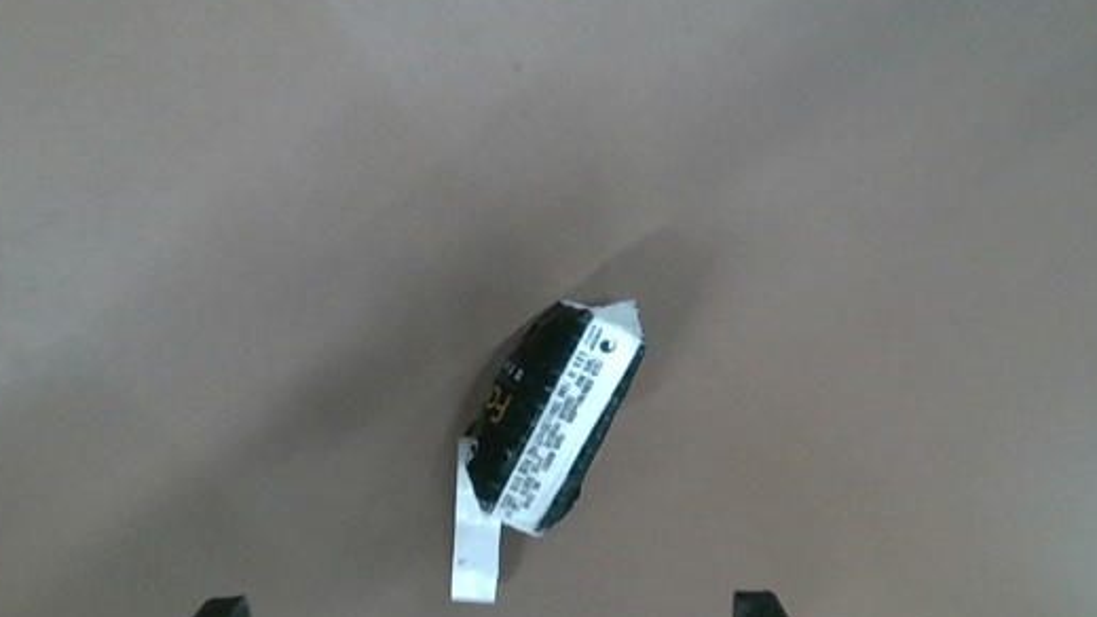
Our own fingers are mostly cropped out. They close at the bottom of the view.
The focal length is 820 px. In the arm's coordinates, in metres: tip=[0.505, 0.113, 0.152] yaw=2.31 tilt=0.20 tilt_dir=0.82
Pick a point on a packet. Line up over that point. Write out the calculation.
Packet: at (552, 415)
Spot straight below the gripper: (507, 359)
Gap right in the image ≈ 0.015 m
Gap up in the image ≈ -0.011 m
Image right, in the arm's axes = (cos(yaw), sin(yaw)) = (cos(2.31), sin(2.31)) = (-0.674, 0.739)
Image up, in the arm's axes = (-sin(yaw), cos(yaw)) = (-0.739, -0.674)
Move = gap right * image right + gap up * image up = 0.015 * (-0.674, 0.739) + (-0.011) * (-0.739, -0.674) = (-0.002, 0.018) m
New position = tip + move = (0.505, 0.113) + (-0.002, 0.018) = (0.503, 0.131) m
Distance to move = sqrt((-0.002)^2 + 0.018^2) = 0.018 m
Lined up to begin with (within 0.02 m)? 0.018 < 0.02, so yes
